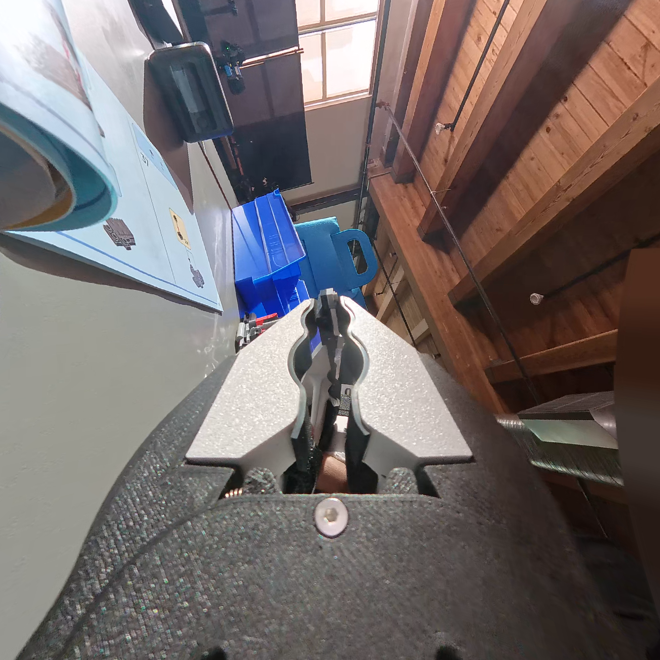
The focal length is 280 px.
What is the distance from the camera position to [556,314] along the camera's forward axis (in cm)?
289.1

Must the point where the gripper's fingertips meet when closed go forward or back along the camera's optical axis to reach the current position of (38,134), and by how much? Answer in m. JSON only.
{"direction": "back", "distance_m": 0.095}

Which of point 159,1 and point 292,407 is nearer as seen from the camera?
point 292,407

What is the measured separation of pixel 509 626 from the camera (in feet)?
0.128

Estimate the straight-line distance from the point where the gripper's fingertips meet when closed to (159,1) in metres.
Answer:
0.414

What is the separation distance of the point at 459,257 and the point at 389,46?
281.8cm

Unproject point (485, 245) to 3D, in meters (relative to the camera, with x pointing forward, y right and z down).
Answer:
(3.568, 2.009, -1.083)

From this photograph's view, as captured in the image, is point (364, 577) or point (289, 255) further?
point (289, 255)

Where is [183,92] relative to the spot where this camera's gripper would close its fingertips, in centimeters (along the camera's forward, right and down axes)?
(13.5, -15.2, -23.0)

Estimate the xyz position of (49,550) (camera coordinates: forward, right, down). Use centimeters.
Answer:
(6.6, -6.7, 5.2)

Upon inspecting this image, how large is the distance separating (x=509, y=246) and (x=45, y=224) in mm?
3451

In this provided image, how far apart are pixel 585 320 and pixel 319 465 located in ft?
11.204

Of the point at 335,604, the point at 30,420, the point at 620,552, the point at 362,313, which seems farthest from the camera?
the point at 620,552

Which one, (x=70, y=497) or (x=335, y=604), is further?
(x=70, y=497)

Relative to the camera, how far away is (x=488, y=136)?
2883 millimetres

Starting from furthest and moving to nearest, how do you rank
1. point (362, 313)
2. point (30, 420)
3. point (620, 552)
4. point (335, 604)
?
point (620, 552) > point (362, 313) > point (30, 420) > point (335, 604)

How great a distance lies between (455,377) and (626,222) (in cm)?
248.0

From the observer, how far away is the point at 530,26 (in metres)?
2.061

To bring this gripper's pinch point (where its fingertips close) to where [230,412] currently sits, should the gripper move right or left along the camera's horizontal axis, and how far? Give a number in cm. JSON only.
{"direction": "left", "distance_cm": 2.7}

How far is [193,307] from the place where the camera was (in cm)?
20.2

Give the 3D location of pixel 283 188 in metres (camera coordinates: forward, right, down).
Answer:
(4.679, -0.787, -2.384)

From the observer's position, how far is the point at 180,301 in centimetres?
18.2

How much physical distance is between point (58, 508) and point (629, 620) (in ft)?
1.190

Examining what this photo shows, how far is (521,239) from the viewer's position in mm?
2666

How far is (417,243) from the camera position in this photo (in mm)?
4519

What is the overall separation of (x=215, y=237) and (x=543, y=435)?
2759 millimetres

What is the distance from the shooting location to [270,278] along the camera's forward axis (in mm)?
365
